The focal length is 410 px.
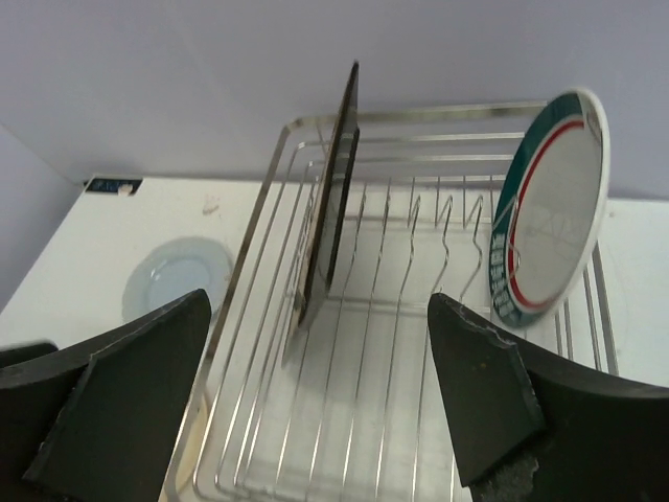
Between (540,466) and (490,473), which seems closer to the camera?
(540,466)

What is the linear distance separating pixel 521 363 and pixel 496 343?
1.2 centimetres

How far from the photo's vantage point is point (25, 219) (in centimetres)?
65.3

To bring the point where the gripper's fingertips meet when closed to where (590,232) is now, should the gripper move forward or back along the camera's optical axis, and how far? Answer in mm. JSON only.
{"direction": "forward", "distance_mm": 101}

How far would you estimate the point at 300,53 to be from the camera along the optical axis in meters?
0.415

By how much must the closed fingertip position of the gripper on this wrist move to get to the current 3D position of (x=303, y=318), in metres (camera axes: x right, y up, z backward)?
(-0.012, -0.020, -0.093)

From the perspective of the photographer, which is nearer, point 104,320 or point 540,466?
point 540,466

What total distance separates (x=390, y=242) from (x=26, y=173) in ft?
1.948

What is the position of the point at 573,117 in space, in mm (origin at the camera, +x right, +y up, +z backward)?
(186, 109, -315)

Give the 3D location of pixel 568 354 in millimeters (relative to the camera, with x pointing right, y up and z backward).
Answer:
(221, -92, -384)

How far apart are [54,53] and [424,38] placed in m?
0.432

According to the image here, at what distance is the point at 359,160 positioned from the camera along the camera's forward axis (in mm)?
520

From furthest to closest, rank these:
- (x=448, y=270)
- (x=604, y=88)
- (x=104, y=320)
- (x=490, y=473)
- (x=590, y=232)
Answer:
1. (x=104, y=320)
2. (x=448, y=270)
3. (x=604, y=88)
4. (x=590, y=232)
5. (x=490, y=473)

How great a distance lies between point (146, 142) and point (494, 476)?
63.1 cm

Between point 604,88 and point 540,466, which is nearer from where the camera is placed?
point 540,466

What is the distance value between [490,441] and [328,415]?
336 mm

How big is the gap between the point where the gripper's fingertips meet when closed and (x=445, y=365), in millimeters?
50

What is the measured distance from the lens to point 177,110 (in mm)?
525

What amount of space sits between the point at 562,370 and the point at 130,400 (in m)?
0.093

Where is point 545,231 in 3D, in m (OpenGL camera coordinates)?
(0.182, 0.022, -0.353)

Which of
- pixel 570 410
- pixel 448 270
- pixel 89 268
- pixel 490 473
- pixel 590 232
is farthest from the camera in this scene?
pixel 89 268

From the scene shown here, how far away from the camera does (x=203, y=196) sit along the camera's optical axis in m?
0.613

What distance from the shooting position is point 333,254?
29.7 centimetres

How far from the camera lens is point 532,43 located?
351 millimetres

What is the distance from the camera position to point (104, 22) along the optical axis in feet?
1.410

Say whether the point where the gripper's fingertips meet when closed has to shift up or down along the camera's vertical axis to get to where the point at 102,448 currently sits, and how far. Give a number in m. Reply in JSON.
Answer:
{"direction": "down", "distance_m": 0.022}

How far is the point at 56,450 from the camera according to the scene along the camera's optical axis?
0.067 meters
